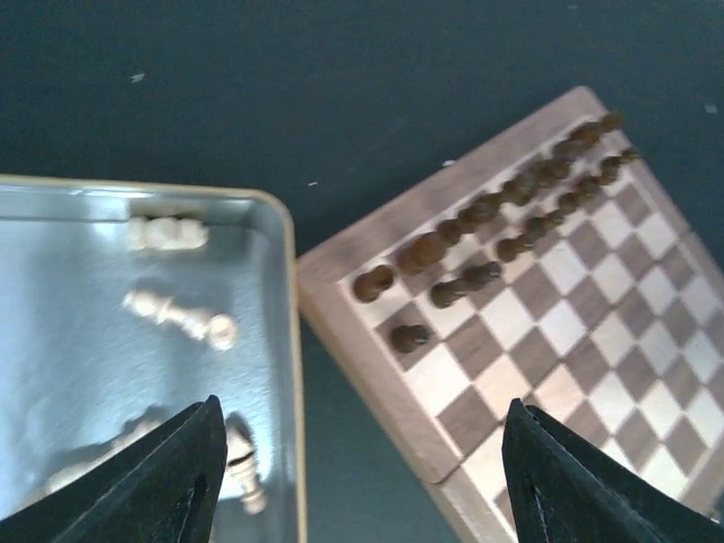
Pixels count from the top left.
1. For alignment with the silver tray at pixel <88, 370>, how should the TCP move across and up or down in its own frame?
left: 5.5 inches; down: 2.6 inches
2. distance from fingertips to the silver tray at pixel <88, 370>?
roughly 7.3 inches
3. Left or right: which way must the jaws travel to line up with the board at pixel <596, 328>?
right
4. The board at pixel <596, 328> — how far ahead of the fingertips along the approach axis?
roughly 7.1 inches
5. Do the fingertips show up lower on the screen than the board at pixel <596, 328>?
yes
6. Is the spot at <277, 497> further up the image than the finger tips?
no
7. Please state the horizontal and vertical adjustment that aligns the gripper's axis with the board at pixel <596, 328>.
right: 6.0 inches; down: 3.5 inches
